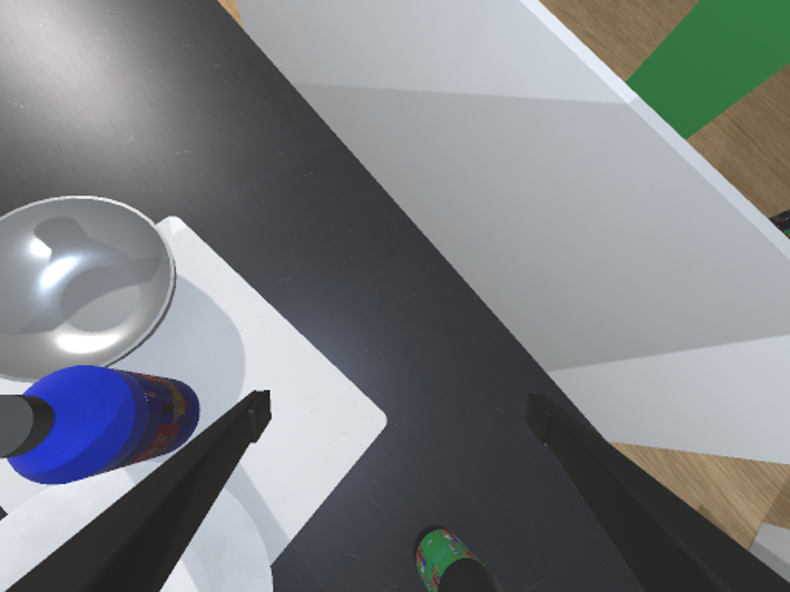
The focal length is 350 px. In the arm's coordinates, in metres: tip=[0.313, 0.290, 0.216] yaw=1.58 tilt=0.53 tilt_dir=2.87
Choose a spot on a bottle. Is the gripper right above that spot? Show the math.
Bottle: at (449, 563)
Where the gripper would land: (353, 405)
Gap right in the image ≈ 0.074 m
Gap up in the image ≈ -0.115 m
Image right, in the arm's axes = (cos(yaw), sin(yaw)) = (cos(1.58), sin(1.58)) = (-0.009, 1.000)
Image up, in the arm's axes = (-sin(yaw), cos(yaw)) = (-1.000, -0.009)
Move = gap right * image right + gap up * image up = 0.074 * (-0.009, 1.000) + (-0.115) * (-1.000, -0.009) = (0.114, 0.075) m
Target = tip + move = (0.313, 0.290) + (0.114, 0.075) = (0.427, 0.365) m
Distance to move = sqrt(0.114^2 + 0.075^2) = 0.136 m
Lined up (within 0.02 m)? 0.136 >= 0.02, so no
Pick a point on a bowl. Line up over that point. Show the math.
Bowl: at (79, 284)
Where the gripper would land: (353, 405)
Gap right in the image ≈ -0.277 m
Gap up in the image ≈ 0.113 m
Image right, in the arm's axes = (cos(yaw), sin(yaw)) = (cos(1.58), sin(1.58)) = (-0.009, 1.000)
Image up, in the arm's axes = (-sin(yaw), cos(yaw)) = (-1.000, -0.009)
Move = gap right * image right + gap up * image up = -0.277 * (-0.009, 1.000) + 0.113 * (-1.000, -0.009) = (-0.111, -0.278) m
Target = tip + move = (0.313, 0.290) + (-0.111, -0.278) = (0.202, 0.012) m
Distance to move = sqrt((-0.111)^2 + (-0.278)^2) = 0.299 m
Already lined up (within 0.02 m)? 0.299 >= 0.02, so no
